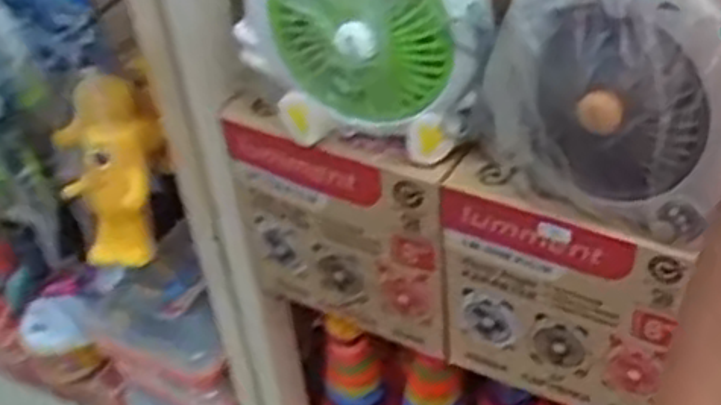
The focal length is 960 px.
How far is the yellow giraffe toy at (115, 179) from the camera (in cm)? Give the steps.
Edges: (98, 69), (130, 268)
Real size ≈ 25.5 cm
Size in pixels = √((130 - 98)² + (268 - 69)²) = 202 px
Distance = focal length × real size / size in pixels = 960 × 25.5 / 202 = 121.2 cm
